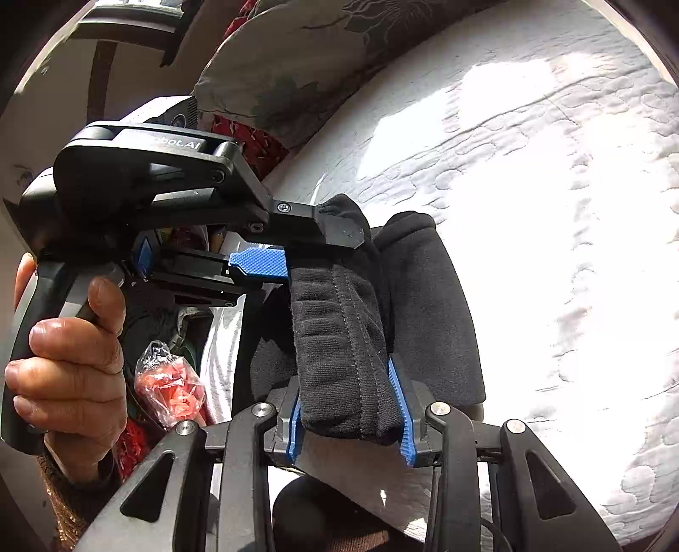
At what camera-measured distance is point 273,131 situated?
43.7 centimetres

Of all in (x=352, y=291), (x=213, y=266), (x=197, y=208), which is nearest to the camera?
(x=197, y=208)

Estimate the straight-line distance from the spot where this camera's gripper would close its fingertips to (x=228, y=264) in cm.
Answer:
8.4

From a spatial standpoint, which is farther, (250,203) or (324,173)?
(324,173)

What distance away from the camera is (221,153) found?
70 mm

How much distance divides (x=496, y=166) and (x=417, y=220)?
6.8 cm

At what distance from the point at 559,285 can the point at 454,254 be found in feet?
0.225

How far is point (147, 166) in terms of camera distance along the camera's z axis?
6.7 cm

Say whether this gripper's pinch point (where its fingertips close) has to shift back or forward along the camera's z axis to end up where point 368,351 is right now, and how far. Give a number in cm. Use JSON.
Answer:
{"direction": "back", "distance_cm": 3.3}

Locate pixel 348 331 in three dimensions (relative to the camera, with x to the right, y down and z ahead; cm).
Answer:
(0.1, 1.5, 9.8)

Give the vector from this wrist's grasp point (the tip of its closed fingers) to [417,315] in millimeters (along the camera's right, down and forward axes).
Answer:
(36, -24, 1)

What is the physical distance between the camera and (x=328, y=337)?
3.76 inches

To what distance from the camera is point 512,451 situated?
52mm

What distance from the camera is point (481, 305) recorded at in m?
0.131

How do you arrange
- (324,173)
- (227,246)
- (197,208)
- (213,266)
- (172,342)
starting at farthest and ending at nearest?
1. (227,246)
2. (172,342)
3. (324,173)
4. (213,266)
5. (197,208)

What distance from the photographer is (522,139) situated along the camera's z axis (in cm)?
11.9

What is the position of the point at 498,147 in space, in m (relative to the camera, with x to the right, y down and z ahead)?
(0.102, -0.097, 0.133)

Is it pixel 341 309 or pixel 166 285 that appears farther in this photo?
pixel 166 285

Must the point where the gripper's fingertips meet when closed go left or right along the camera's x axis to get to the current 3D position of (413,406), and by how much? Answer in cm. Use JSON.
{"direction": "right", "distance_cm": 2.2}

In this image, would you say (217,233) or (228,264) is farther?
(217,233)

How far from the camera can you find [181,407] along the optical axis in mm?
480

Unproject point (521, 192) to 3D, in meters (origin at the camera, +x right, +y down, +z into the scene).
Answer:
(0.103, -0.058, 0.119)

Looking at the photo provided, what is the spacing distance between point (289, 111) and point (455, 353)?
0.479 m

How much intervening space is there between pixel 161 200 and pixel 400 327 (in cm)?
12.9

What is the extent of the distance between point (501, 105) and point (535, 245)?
11.8cm

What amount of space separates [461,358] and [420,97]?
0.791 ft

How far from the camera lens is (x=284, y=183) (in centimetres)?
43.9
